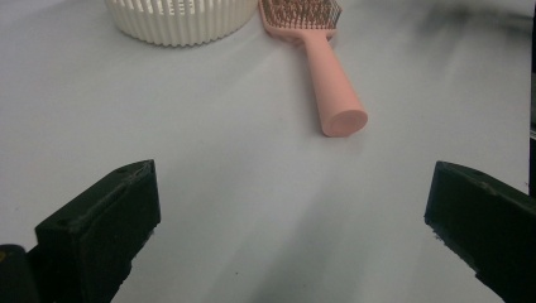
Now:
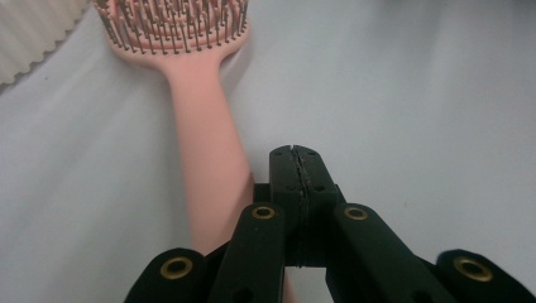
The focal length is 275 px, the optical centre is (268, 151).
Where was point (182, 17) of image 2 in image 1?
[305, 17]
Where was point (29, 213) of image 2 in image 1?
[229, 86]
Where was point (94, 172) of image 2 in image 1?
[257, 77]
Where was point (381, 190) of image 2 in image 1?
[411, 109]
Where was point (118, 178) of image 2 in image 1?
[269, 81]
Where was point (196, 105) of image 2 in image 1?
[315, 48]
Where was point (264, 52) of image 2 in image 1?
[344, 43]
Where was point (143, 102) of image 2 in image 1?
[280, 55]
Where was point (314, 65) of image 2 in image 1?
[372, 52]
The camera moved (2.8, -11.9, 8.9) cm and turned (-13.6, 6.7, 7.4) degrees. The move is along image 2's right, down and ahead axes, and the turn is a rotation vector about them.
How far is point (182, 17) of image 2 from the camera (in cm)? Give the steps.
Match in image 1: (305, 17)
Lens distortion: small
Without the rotation = (305, 17) rotated by (13.6, -6.7, -7.4) degrees = (251, -77)
Shift in y = -77 - 17 = -94 px
Pixels from centre = -77 - 151 = -228 px
Depth = (focal length * move down - pixels from centre * move ahead) / shift = (275 * (-11.9) - (-228) * 8.9) / (-94) = (-3272.5 - (-2029.2)) / (-94) = -1243.3 / (-94) = 13.2 cm
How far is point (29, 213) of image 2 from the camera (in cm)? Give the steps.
Match in image 1: (229, 86)
Lens distortion: small
Without the rotation = (229, 86) rotated by (13.6, -6.7, -7.4) degrees = (177, 17)
Shift in y = 17 - 213 = -196 px
Pixels from centre = 17 - 151 = -134 px
Depth = (focal length * move down - pixels from centre * move ahead) / shift = (275 * (-11.9) - (-134) * 8.9) / (-196) = (-3272.5 - (-1192.6)) / (-196) = -2079.9 / (-196) = 10.6 cm
